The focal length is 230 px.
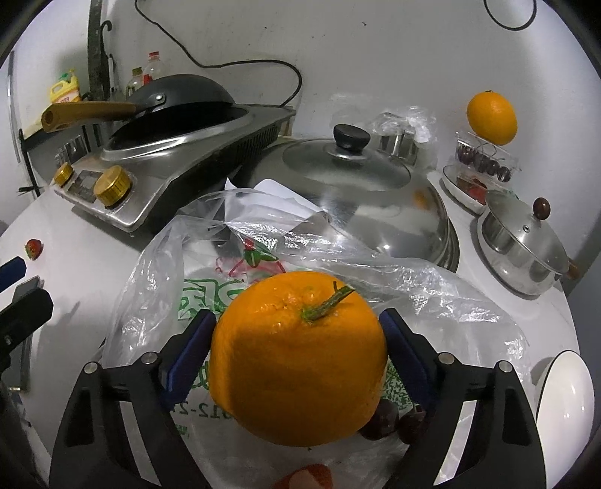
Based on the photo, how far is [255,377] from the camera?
74 millimetres

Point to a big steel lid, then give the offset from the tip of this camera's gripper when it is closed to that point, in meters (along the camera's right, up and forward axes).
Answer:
(353, 188), offset (0.052, 0.091, 0.080)

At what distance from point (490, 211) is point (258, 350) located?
0.28 m

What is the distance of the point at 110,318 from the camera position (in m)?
0.15

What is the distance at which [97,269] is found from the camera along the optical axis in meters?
0.20

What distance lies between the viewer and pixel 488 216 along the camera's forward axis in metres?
0.21

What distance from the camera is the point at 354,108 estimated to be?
1.403 ft

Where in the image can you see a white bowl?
(564,403)

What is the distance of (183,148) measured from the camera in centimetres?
23.1

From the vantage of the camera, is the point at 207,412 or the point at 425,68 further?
the point at 425,68

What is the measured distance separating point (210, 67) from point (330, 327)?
2.200 ft

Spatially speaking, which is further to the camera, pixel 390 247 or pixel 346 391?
pixel 390 247

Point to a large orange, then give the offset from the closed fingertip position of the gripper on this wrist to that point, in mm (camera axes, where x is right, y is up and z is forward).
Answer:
(297, 361), offset (-1, -4, -55)

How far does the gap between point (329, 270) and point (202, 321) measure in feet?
0.28

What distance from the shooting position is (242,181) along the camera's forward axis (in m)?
0.24

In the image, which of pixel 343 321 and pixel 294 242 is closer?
pixel 343 321

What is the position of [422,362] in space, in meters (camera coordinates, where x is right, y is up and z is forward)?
(0.045, -0.042, 0.067)

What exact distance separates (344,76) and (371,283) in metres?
0.46

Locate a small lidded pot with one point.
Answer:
[526,245]

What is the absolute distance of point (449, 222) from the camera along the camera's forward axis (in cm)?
27.7

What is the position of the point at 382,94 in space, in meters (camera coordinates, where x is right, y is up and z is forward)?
(0.179, 0.316, 0.383)

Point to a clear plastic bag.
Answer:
(233, 241)

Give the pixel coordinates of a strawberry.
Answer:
(312, 476)
